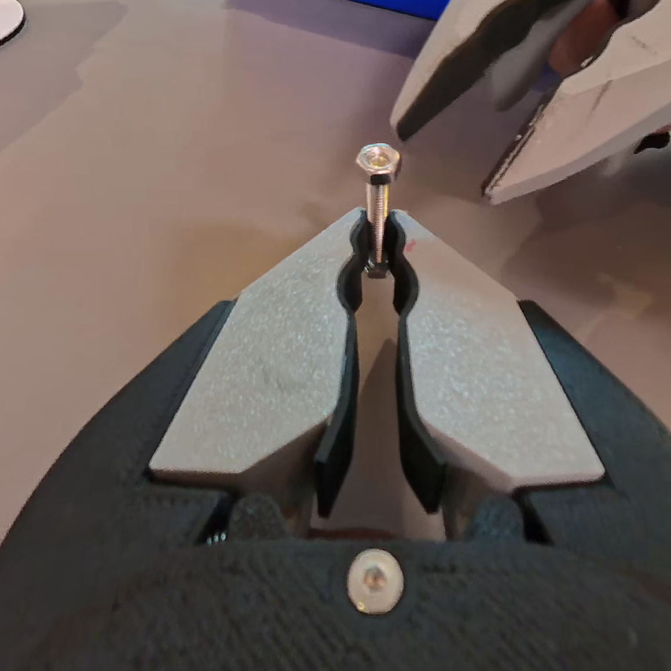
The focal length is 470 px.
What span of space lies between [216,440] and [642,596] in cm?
5.6

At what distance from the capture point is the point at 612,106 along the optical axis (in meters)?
0.087

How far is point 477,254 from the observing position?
7.94 inches

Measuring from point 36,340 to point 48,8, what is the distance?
9.25 inches

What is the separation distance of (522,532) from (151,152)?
238 millimetres

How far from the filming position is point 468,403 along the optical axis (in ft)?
0.248

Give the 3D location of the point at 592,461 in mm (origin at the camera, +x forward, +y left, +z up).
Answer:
(67, -37, -17)

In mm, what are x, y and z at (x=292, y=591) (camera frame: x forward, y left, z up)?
(55, 4, -26)

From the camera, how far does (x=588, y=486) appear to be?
6.5cm

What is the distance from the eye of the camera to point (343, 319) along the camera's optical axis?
9.3 cm

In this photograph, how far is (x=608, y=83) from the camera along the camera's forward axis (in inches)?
3.35

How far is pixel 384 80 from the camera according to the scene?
0.815 ft

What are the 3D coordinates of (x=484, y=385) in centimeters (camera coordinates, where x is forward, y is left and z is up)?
(7.8, -2.5, -0.8)

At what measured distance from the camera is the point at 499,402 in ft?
0.246

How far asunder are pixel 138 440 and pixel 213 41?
0.277 m

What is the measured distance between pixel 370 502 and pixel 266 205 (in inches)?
5.30

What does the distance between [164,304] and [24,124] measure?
0.140 meters

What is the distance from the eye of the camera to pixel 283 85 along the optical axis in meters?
0.249
